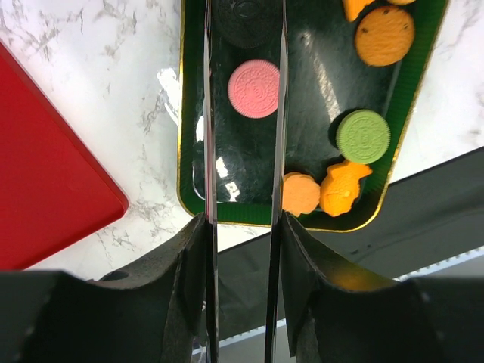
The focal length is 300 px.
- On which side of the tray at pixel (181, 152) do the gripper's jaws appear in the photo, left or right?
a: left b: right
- b
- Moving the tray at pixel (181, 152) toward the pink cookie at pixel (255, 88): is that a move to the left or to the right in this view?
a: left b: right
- b
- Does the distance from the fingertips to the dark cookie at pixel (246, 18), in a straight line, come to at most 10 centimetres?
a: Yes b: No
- b
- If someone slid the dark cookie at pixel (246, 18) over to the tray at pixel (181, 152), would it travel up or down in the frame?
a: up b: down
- b
